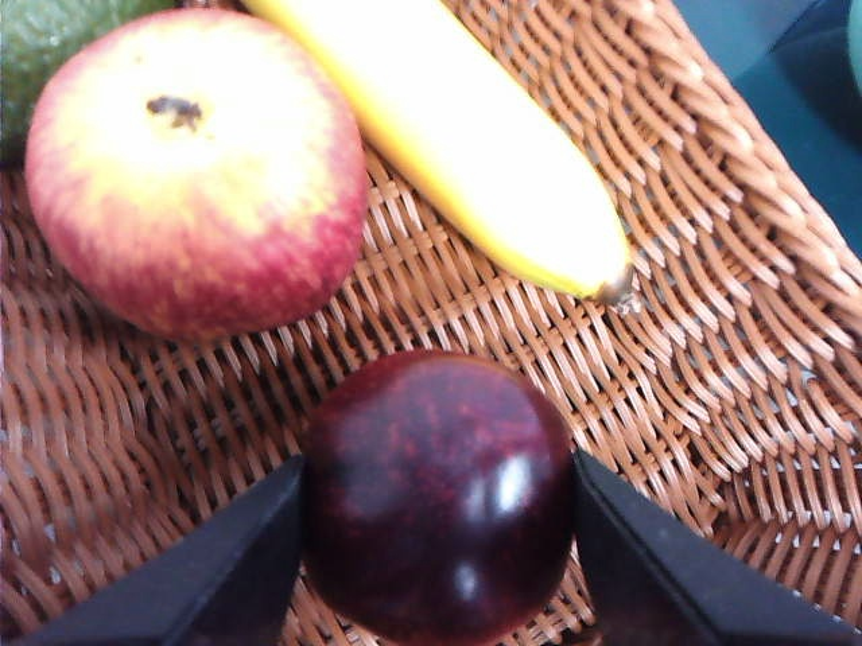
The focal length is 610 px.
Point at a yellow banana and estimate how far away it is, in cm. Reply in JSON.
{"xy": [458, 136], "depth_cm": 15.5}
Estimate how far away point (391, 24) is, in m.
0.157
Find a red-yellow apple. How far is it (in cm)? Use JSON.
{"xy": [197, 167], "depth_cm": 11.5}
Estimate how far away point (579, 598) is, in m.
0.165
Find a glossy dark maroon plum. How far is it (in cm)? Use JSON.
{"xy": [438, 491], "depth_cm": 9.9}
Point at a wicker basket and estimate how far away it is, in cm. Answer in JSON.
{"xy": [727, 283], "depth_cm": 15.3}
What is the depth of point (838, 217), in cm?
21.2
